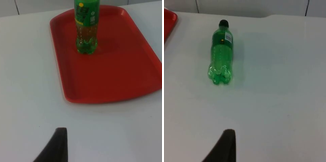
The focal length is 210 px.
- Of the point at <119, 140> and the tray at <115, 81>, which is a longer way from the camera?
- the tray at <115, 81>
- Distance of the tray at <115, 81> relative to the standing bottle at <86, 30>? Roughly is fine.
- about 0.14 m
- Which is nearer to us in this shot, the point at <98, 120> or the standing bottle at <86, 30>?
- the point at <98, 120>
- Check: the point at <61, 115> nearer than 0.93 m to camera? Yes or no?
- yes
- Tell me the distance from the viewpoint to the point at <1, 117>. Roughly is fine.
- about 0.45 m
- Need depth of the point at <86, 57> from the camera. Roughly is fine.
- about 0.57 m
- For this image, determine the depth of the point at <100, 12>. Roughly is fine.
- about 0.69 m
